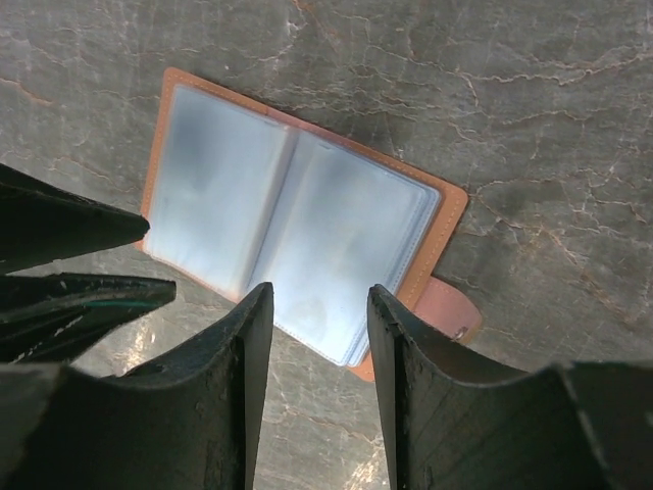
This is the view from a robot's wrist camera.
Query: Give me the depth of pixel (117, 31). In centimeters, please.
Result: Around 22.0 centimeters.
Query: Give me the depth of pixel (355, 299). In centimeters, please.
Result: Around 19.2 centimeters.
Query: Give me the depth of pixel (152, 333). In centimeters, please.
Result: Around 25.8 centimeters.
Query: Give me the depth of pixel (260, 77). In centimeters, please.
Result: Around 19.6 centimeters.
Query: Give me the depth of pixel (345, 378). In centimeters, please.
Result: Around 21.2 centimeters.
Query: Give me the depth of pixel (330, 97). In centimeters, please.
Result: Around 18.5 centimeters.
